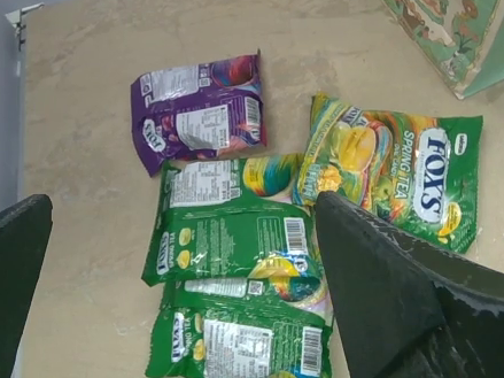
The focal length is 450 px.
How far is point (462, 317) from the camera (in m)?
0.067
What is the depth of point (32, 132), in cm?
57.0
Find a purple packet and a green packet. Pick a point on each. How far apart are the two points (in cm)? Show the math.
Purple packet: at (194, 112), depth ≈ 49.7 cm
Green packet: at (230, 221), depth ≈ 42.2 cm
Difference in the image plane ≈ 11.1 cm
Depth difference = 49.7 − 42.2 = 7.5 cm
Distance = √(difference in the image plane² + depth difference²) = √(11.1² + 7.5²) = 13.4 cm
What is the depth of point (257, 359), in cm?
36.7
